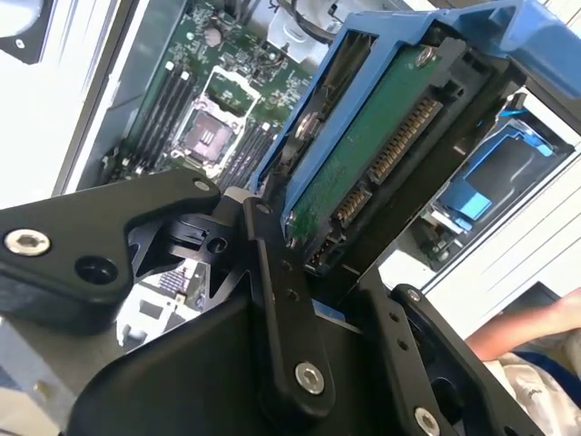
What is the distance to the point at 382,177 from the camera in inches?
3.84

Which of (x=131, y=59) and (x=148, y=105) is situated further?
(x=148, y=105)

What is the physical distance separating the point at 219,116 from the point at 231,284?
0.42 m

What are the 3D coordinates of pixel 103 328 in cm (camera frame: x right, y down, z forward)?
(-3.5, 2.1, 6.6)

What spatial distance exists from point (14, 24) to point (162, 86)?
184mm

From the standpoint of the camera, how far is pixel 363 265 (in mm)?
109

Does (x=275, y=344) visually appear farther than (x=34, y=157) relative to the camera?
No

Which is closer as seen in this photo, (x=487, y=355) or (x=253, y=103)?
(x=253, y=103)

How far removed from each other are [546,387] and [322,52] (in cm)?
107.5

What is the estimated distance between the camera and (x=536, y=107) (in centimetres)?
32.4

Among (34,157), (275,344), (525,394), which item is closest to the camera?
(275,344)

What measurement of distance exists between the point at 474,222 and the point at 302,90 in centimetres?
26.4

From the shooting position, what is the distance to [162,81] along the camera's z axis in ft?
1.52

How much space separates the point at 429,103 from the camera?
9.0cm

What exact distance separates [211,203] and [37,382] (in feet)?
0.20

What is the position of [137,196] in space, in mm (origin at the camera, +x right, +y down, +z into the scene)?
(-38, -5, 90)

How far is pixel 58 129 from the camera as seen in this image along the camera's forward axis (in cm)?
52.5

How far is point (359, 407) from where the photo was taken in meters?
0.07

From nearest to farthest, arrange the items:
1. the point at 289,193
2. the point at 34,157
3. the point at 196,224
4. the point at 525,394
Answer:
1. the point at 196,224
2. the point at 289,193
3. the point at 34,157
4. the point at 525,394

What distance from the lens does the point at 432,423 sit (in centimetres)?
7.1

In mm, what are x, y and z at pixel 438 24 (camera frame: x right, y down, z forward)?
(39, -50, 93)

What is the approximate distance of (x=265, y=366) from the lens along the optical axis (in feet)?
0.22
